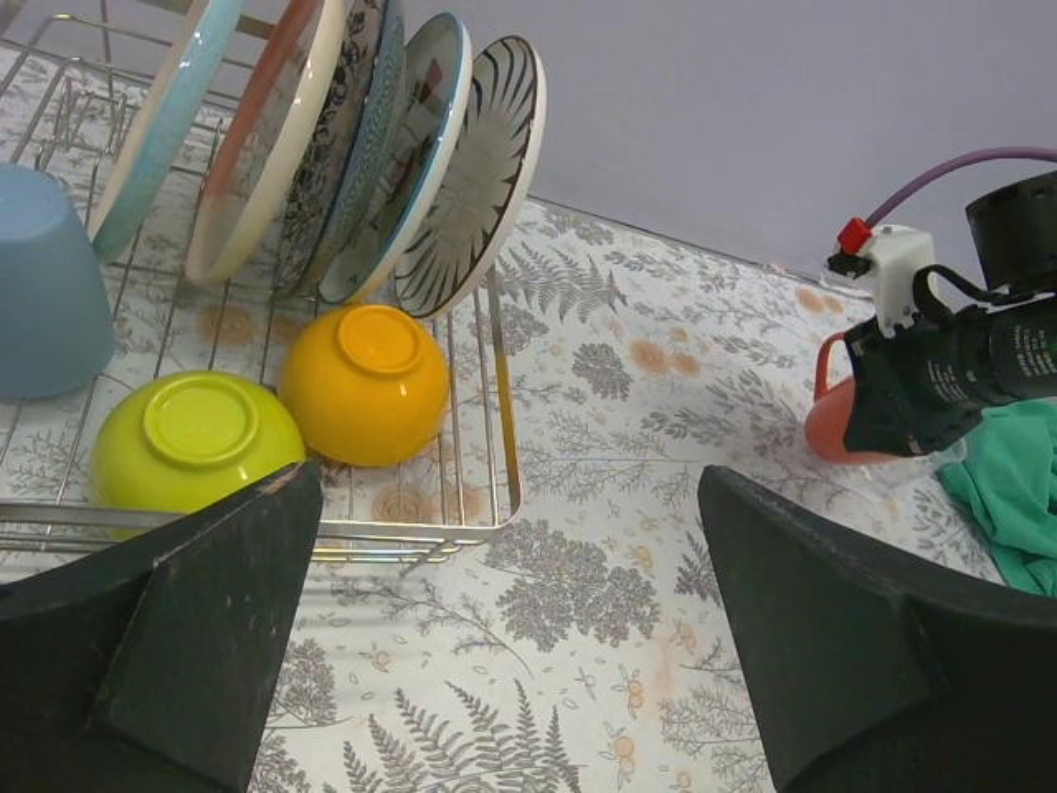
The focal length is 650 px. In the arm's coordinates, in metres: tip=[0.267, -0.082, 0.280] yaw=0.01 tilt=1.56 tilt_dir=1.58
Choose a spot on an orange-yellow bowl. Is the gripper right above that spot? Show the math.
Orange-yellow bowl: pixel (365, 372)
Where the gripper would land: (320, 723)
Offset right in the picture ≈ -0.021 m, after correcting for the viewing angle (in raw pixels, the point is right of the landing spot)
Offset up in the picture ≈ 0.166 m
Picture right, in the arm's axes = (cos(yaw), sin(yaw)) = (cos(0.01), sin(0.01)) = (1.000, 0.010)
Picture up, in the arm's axes = (-sin(yaw), cos(yaw)) = (-0.010, 1.000)
Move = offset right × picture right + offset up × picture up = -0.021 × (1.000, 0.010) + 0.166 × (-0.010, 1.000) = (-0.023, 0.166) m
New position = tip + move = (0.267, -0.082) + (-0.023, 0.166) = (0.244, 0.084) m
Distance to move = √((-0.023)² + 0.166²) = 0.168 m
Lined up (within 0.02 m)? 0.168 ≥ 0.02, so no
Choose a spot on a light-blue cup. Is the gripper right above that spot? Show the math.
Light-blue cup: pixel (56, 322)
Where the gripper would land: (320, 723)
Offset right in the picture ≈ -0.174 m
Offset up in the picture ≈ 0.150 m
Picture right, in the arm's axes = (cos(yaw), sin(yaw)) = (cos(0.01), sin(0.01)) = (1.000, 0.010)
Picture up, in the arm's axes = (-sin(yaw), cos(yaw)) = (-0.010, 1.000)
Move = offset right × picture right + offset up × picture up = -0.174 × (1.000, 0.010) + 0.150 × (-0.010, 1.000) = (-0.175, 0.148) m
New position = tip + move = (0.267, -0.082) + (-0.175, 0.148) = (0.092, 0.066) m
Distance to move = √((-0.175)² + 0.148²) = 0.229 m
Lined up (within 0.02 m)? 0.229 ≥ 0.02, so no
